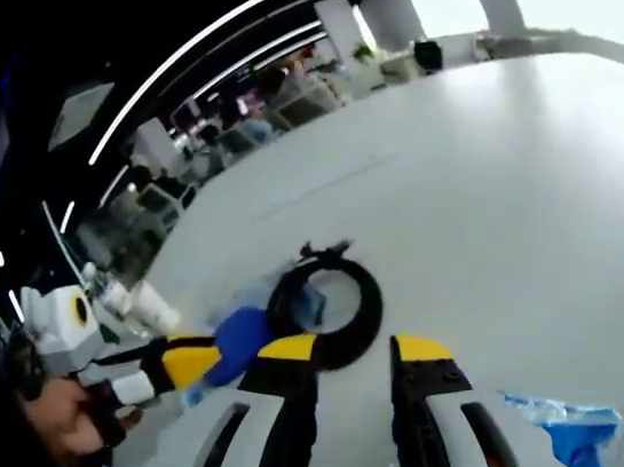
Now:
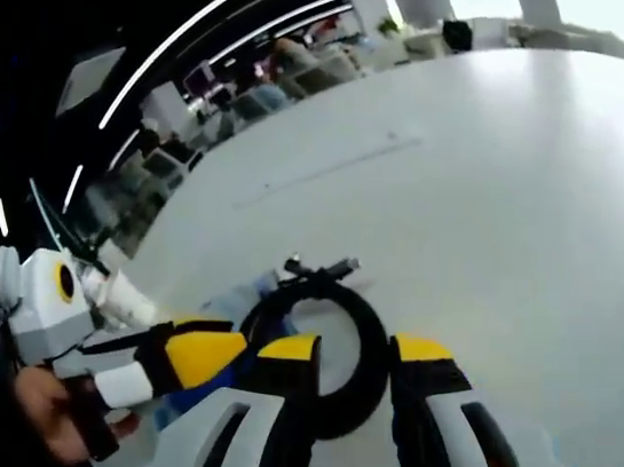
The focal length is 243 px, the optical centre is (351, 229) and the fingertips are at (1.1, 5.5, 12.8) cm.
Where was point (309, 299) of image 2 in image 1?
[321, 270]
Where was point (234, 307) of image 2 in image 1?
[259, 291]
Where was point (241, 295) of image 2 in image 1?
[264, 281]
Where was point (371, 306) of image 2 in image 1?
[373, 278]
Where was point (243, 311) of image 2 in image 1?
[267, 293]
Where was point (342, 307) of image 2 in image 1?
[348, 274]
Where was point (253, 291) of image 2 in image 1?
[274, 276]
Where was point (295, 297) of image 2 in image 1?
[311, 268]
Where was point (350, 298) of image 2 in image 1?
[355, 268]
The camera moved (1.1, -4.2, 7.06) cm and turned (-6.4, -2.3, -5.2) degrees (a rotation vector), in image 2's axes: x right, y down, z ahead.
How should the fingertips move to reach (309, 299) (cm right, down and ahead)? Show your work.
Same point in image 1: (321, 270)
Lens distortion: small
Corrected for the turn = (321, 270) rotated by (6.4, 2.3, 5.2) degrees = (329, 240)
Disparity in y = 240 - 299 = -59 px
Pixels from centre = 240 - 229 = 11 px
Depth = (focal length * move down - pixels from centre * move ahead) / disparity = (243 * (-4.2) - 11 * 7.06) / (-59) = (-1020.6 - 77.66) / (-59) = -1098.26 / (-59) = 18.6 cm
Right of the camera: about -3.4 cm
Down from the camera: about 5.6 cm
From the fingertips = (right, down, depth) - fingertips = (-3.4, 5.6, 18.6) - (1.1, 5.5, 12.8) = (-4.5, 0.1, 5.8) cm
Would the fingertips close on that exact spot? no
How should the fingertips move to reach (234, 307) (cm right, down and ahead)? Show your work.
Same point in image 1: (259, 291)
Lens distortion: too large to triangulate
Depth by eye: about 19.2 cm
Right of the camera: about -10.6 cm
Down from the camera: about 7.0 cm
From the fingertips = (right, down, depth) - fingertips = (-10.6, 7.0, 19.2) - (1.1, 5.5, 12.8) = (-11.7, 1.5, 6.4) cm
Would the fingertips close on that exact spot? no
